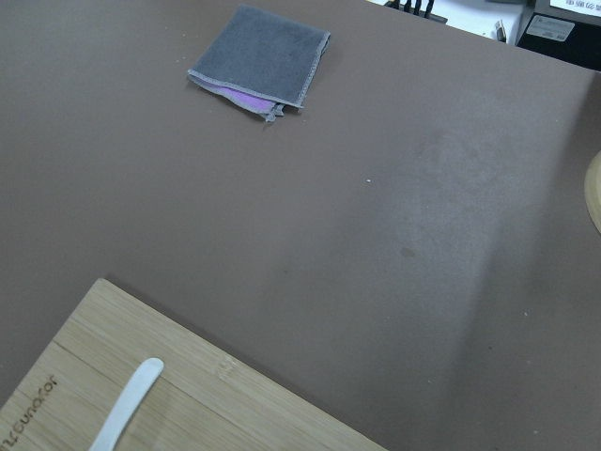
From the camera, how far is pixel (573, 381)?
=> 34.9 cm
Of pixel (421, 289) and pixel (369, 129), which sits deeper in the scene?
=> pixel (369, 129)
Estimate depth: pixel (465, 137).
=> 44.3 cm
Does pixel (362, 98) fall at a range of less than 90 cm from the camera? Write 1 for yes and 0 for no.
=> 1
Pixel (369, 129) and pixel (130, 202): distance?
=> 25.5 cm
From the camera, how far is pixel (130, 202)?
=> 43.7 cm
